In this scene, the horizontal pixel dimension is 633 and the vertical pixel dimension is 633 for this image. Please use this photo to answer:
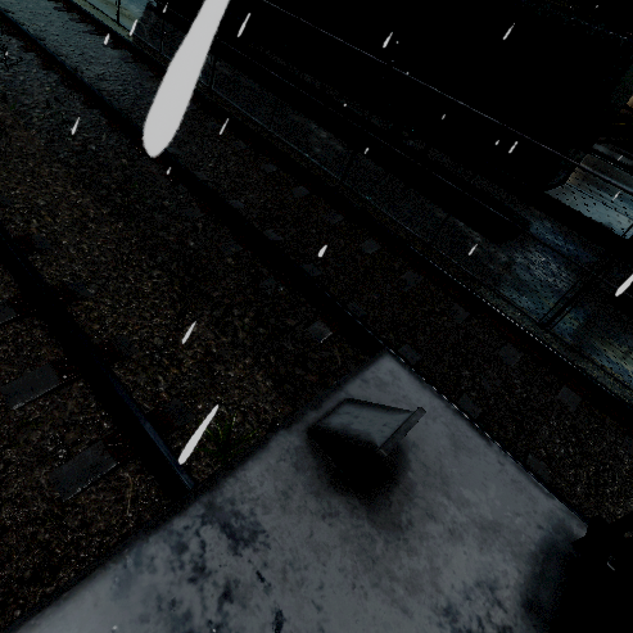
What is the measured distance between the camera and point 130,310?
3.68 m

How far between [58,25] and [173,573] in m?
11.4

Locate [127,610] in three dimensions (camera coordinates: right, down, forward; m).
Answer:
(-0.49, 0.76, 1.11)

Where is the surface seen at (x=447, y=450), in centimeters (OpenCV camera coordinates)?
(56, 57, 187)

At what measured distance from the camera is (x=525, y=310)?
6518mm

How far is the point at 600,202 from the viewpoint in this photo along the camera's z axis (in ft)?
42.6

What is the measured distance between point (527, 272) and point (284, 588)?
334 inches

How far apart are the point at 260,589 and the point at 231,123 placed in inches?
300

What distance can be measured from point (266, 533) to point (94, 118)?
6655mm

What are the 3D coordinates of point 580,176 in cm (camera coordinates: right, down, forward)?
(1050, -565, 1644)

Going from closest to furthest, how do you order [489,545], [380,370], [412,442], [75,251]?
[489,545] < [412,442] < [380,370] < [75,251]

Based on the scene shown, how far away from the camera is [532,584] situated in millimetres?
1578

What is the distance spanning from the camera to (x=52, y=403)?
2849mm

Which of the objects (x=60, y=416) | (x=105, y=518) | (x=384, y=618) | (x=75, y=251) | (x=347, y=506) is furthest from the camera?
(x=75, y=251)

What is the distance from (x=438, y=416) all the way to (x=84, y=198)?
4667 mm

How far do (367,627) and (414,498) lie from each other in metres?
0.47

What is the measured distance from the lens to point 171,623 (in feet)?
3.70

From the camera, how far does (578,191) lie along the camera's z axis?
42.9 feet

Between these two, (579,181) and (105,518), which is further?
(579,181)

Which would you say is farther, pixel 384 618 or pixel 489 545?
pixel 489 545

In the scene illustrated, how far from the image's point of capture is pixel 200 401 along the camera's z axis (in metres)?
3.30

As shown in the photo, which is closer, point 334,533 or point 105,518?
point 334,533

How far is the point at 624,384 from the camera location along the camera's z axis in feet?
19.0
